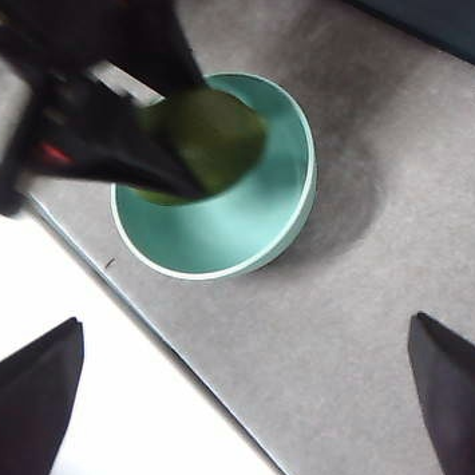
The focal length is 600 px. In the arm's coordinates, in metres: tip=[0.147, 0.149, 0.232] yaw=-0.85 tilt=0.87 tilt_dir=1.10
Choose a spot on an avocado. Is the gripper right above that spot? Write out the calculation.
Avocado: at (205, 138)
Spot straight below the gripper: (411, 409)
Offset right in the picture ≈ -0.062 m
Offset up in the picture ≈ 0.108 m
Picture right, in the arm's axes = (cos(yaw), sin(yaw)) = (cos(-0.85), sin(-0.85)) = (0.660, -0.751)
Picture up, in the arm's axes = (-sin(yaw), cos(yaw)) = (0.751, 0.660)
Move = offset right * picture right + offset up * picture up = -0.062 * (0.660, -0.751) + 0.108 * (0.751, 0.660) = (0.040, 0.118) m
New position = tip + move = (0.147, 0.149) + (0.040, 0.118) = (0.187, 0.267) m
Length of the move = sqrt(0.040^2 + 0.118^2) = 0.125 m
Lined up (within 0.02 m)? 0.125 >= 0.02, so no
